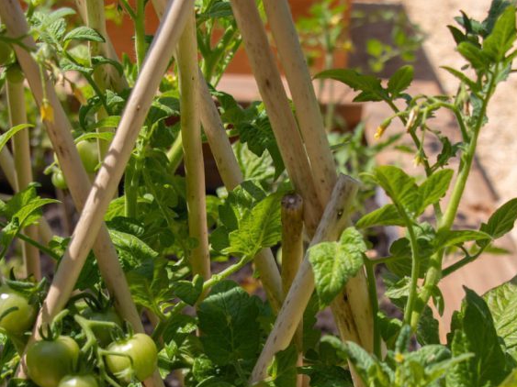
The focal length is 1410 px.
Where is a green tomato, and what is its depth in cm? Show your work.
Location: (51, 361)
Edges: (29, 378), (75, 340)
Span in the image = sqrt((75 - 29)**2 + (378 - 340)**2) = 60 px
Real span ~ 4.0 cm
Distance from the camera = focal length * real span / span in the image = 1410 * 4.0 / 60 = 94.0 cm
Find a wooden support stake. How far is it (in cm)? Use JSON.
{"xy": [286, 321], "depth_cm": 105.2}
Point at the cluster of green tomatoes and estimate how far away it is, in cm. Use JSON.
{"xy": [65, 351], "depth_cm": 96.5}
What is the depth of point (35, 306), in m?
1.010
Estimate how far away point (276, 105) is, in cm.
103.4
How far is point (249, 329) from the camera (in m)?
1.086
